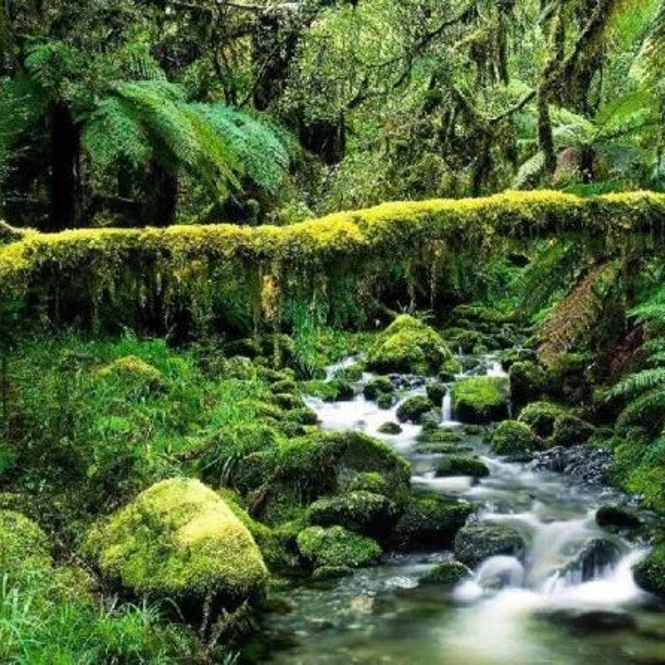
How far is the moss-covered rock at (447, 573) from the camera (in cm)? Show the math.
Edge pixels: (419, 578), (470, 574)
Real size ≈ 34.1 cm
Size in pixels = √((470 − 419)² + (578 − 574)²) = 51 px
Focal length ≈ 920 px
Depth = focal length × real size / size in pixels = 920 × 34.1 / 51 = 615.1 cm
